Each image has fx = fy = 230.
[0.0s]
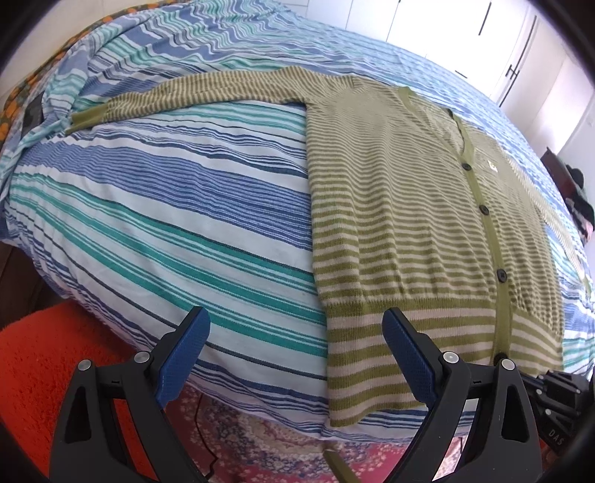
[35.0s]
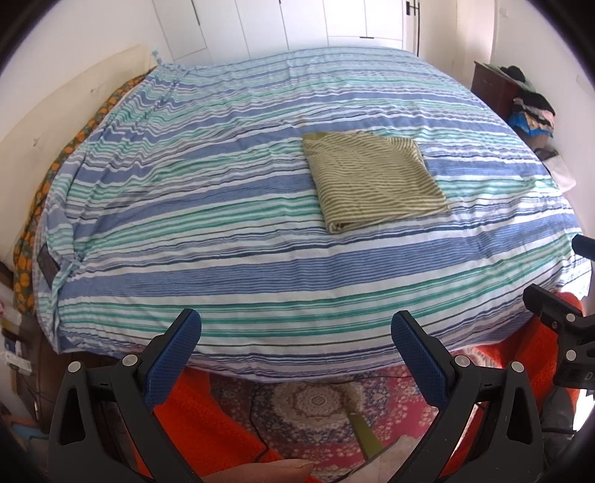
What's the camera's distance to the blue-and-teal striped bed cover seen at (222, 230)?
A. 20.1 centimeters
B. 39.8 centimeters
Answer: B
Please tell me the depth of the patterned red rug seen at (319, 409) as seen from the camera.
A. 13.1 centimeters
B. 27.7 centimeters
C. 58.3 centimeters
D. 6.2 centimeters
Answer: C
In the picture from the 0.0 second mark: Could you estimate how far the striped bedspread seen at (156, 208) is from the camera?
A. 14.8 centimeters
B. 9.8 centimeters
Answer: A
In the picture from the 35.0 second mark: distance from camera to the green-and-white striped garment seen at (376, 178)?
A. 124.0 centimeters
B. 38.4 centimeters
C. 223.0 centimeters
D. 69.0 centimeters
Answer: B
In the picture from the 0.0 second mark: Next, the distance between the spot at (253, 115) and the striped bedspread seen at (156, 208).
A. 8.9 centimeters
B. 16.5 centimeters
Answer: B
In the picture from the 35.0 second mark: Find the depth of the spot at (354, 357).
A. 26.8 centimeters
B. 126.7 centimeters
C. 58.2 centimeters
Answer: A
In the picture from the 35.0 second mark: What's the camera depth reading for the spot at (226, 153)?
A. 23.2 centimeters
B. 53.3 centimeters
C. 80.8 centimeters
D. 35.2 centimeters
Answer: B
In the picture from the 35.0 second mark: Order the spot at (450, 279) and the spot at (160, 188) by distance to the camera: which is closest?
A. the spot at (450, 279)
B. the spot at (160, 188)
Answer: A
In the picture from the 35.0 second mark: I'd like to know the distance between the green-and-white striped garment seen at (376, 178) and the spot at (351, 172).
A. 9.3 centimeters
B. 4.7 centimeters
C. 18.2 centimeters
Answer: B
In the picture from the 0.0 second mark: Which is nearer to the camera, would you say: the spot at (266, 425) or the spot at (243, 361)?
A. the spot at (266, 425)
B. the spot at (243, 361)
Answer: B
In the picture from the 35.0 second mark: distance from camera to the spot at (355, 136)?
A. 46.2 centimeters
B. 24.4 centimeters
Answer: A
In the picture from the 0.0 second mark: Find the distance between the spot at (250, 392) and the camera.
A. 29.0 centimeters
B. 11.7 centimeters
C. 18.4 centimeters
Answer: B
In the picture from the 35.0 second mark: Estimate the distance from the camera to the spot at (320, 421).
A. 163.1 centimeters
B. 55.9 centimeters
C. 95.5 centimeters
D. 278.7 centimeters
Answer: B
